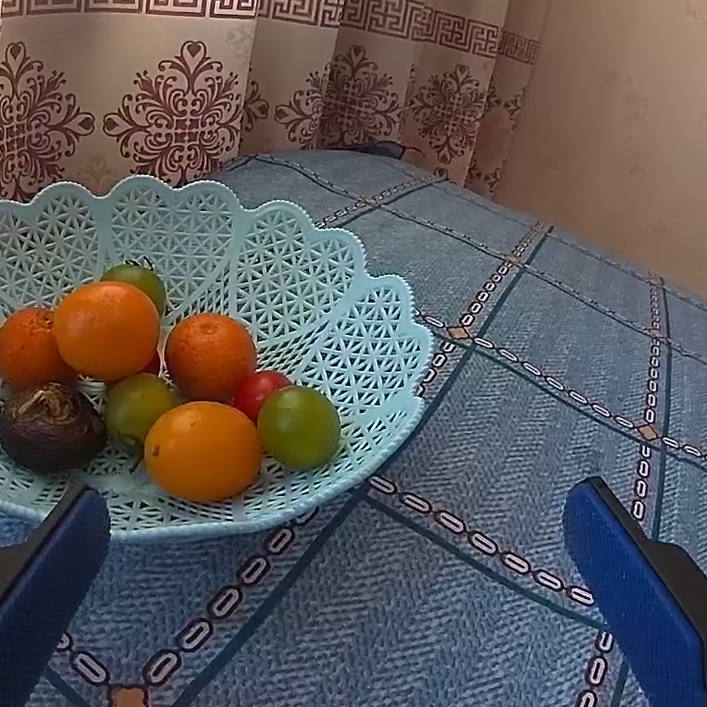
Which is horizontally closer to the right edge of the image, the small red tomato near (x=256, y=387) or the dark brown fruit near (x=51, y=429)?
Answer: the small red tomato
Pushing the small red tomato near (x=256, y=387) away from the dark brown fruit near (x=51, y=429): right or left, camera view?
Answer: right
